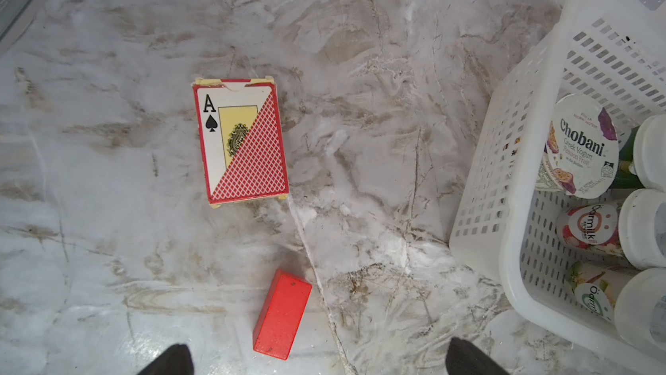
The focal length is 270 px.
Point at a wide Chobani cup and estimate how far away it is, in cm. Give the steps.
Pixel: (580, 158)
Edge pixels: (571, 195), (594, 101)
Size in the image = sqrt((594 - 571)^2 + (195 - 101)^2) = 97 px
True size: about 8.7 cm
Distance = focal length * true size / size in the image = 270 * 8.7 / 97 = 24.2 cm
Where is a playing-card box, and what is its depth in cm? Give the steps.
Pixel: (238, 109)
Edge pixels: (233, 79), (249, 199)
Size in the image = sqrt((249 - 233)^2 + (199 - 79)^2) = 121 px
True size: about 9.2 cm
Distance = focal length * true size / size in the image = 270 * 9.2 / 121 = 20.5 cm
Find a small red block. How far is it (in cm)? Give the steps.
Pixel: (286, 301)
Edge pixels: (262, 308), (300, 321)
Size in the image = sqrt((300 - 262)^2 + (321 - 308)^2) = 40 px
True size: about 3.1 cm
Distance = focal length * true size / size in the image = 270 * 3.1 / 40 = 20.9 cm
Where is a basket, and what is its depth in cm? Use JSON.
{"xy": [606, 56], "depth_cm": 23.2}
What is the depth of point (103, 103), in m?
0.210
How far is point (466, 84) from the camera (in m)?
0.300
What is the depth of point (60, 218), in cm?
19.8
